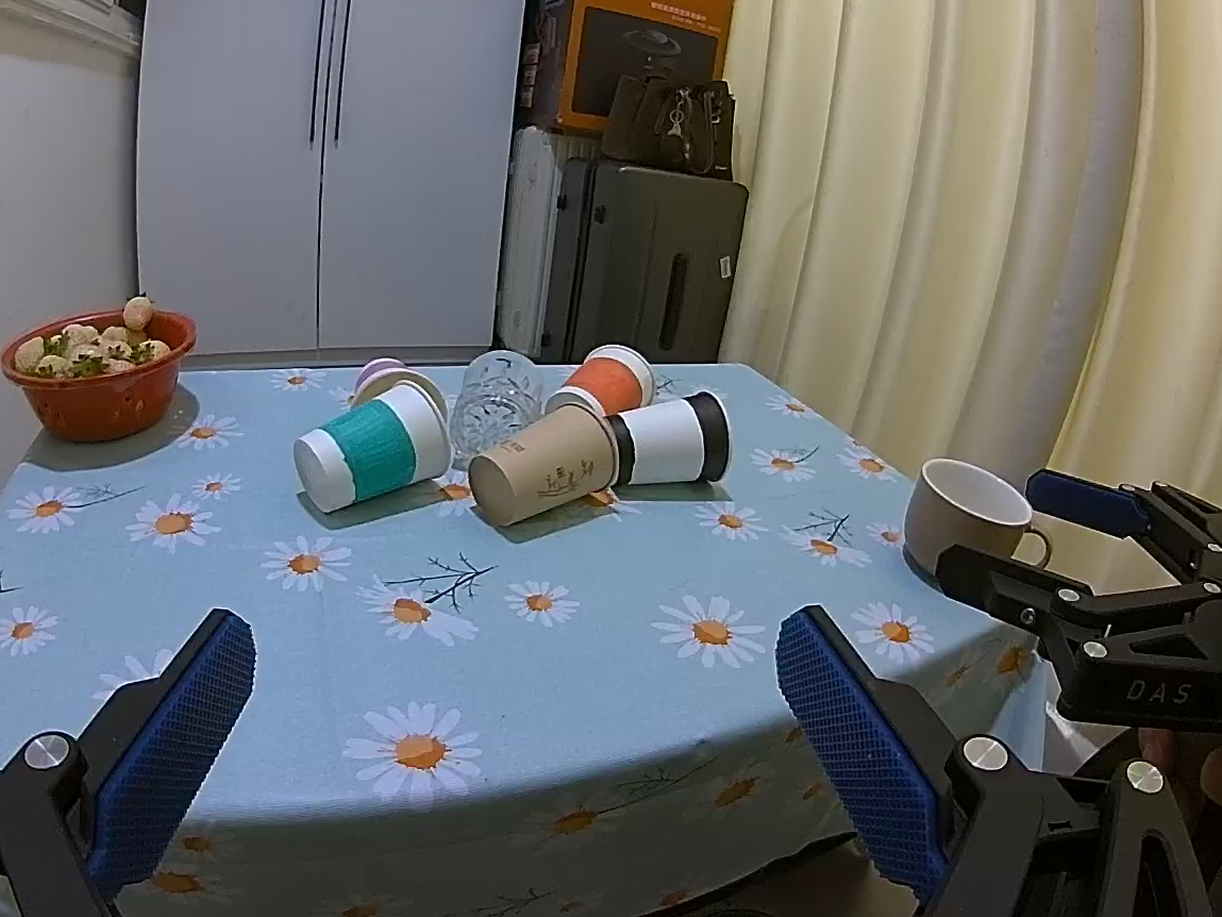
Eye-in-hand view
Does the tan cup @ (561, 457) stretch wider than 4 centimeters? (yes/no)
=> Yes
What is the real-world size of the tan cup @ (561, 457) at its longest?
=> Around 10 centimeters
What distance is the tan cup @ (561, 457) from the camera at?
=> Around 44 centimeters
